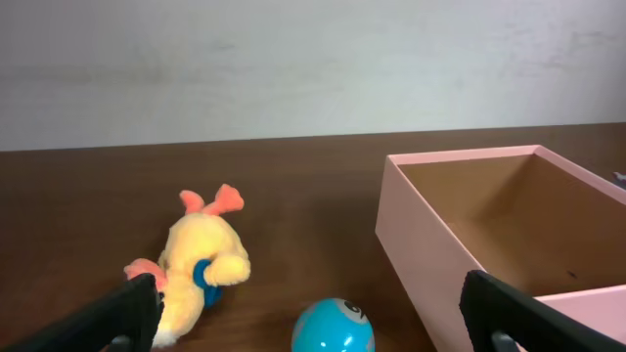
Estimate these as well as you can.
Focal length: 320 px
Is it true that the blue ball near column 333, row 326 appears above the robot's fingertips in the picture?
no
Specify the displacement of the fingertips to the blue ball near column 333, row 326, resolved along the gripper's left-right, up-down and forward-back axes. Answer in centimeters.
right by 1.3, down by 10.7, forward by 7.3
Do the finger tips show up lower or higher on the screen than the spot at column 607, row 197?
lower
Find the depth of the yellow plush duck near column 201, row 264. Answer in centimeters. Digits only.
26.4
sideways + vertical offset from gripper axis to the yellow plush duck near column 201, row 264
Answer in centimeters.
left by 9.4, down by 11.0
